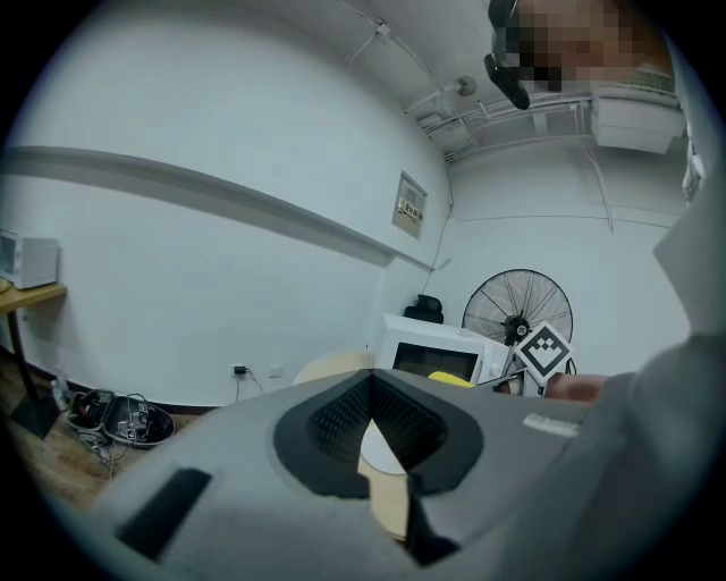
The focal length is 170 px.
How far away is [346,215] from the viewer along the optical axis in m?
1.090

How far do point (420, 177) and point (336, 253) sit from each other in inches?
47.00

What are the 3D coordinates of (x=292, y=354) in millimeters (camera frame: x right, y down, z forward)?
(-532, 475, 1131)

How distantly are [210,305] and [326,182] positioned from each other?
3.347 ft

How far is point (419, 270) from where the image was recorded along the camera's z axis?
1.748 metres

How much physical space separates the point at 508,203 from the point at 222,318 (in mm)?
2629

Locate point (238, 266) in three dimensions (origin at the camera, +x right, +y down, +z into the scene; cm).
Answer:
(-74.5, -13.2, 86.4)

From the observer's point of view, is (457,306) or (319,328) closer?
(319,328)

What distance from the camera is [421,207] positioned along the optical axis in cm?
163.8

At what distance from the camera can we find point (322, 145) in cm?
89.9

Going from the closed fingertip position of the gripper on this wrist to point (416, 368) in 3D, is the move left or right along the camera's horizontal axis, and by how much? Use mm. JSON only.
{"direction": "right", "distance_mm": 145}

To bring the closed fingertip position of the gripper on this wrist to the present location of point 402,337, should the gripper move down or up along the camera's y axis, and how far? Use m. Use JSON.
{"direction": "down", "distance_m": 0.088}

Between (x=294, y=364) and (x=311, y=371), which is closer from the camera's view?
(x=311, y=371)

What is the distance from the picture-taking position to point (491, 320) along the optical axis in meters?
1.036

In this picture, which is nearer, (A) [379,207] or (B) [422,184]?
(A) [379,207]

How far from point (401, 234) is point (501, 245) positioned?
41.37 inches

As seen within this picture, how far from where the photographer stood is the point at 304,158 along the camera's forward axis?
85.2cm

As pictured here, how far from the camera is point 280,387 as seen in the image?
1.093 metres

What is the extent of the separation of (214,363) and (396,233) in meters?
1.636

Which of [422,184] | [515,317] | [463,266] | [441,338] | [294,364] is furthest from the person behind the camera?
[463,266]

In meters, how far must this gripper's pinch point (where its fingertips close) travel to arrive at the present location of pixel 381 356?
0.401

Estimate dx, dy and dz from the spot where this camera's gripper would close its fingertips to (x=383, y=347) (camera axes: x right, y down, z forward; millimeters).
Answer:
(44, 118, 370)

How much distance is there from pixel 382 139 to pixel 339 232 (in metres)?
0.912

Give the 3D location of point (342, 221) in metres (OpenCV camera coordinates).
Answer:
(-0.159, -0.440, 1.077)

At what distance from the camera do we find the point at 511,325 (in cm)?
92.9

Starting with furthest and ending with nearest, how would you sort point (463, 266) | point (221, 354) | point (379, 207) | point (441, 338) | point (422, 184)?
point (463, 266)
point (422, 184)
point (379, 207)
point (221, 354)
point (441, 338)

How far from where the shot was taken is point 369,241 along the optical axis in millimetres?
1335
